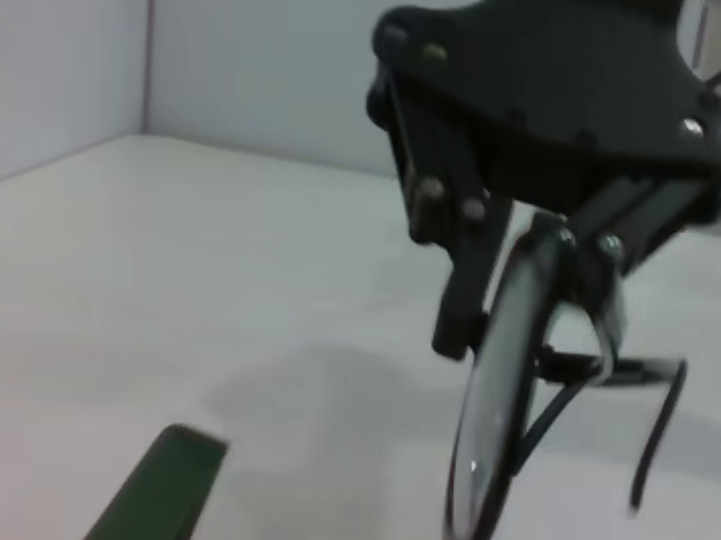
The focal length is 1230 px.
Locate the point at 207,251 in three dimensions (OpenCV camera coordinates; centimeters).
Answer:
(-8.4, -1.0, 68.0)

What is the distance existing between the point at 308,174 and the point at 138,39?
0.160m

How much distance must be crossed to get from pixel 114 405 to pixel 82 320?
0.089 m

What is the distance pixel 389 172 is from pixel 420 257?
7.05 inches

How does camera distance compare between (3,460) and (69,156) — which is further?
(69,156)

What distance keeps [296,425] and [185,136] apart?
46.7 centimetres

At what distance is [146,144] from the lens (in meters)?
0.887

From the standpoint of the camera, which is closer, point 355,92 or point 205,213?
point 205,213

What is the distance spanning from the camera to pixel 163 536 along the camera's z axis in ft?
0.843

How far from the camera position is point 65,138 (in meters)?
0.817

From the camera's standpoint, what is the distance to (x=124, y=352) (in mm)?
540

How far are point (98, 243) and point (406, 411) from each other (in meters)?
0.237

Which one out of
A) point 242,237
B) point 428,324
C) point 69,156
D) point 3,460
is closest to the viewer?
point 3,460

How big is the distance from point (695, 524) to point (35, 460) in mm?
237

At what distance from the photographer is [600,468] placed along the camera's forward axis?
48.8 centimetres

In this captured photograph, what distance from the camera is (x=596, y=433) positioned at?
51.6 cm

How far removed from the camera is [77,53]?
807 millimetres

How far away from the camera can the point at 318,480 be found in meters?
0.453

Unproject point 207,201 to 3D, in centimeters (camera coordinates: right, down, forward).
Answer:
(-9.6, -4.3, 77.4)

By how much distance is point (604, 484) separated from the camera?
47.5 cm

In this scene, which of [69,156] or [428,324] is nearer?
[428,324]

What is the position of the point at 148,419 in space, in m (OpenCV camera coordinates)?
(-0.081, 0.057, 0.483)

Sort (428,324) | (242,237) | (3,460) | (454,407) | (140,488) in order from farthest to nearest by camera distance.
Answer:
(242,237) → (428,324) → (454,407) → (3,460) → (140,488)
